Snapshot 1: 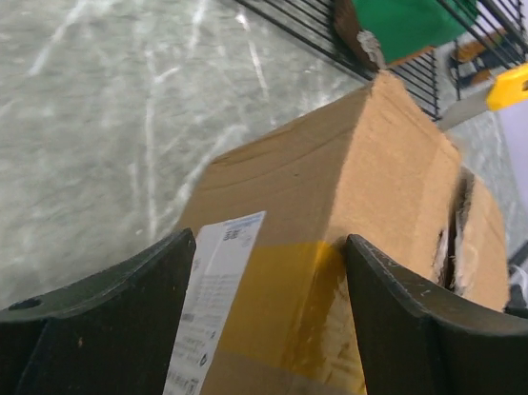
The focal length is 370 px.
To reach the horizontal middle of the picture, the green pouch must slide left.
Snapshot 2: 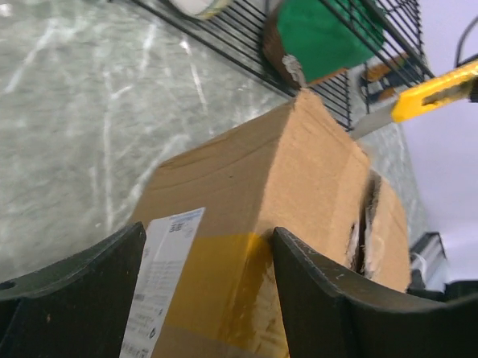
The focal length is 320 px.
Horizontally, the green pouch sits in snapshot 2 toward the right.
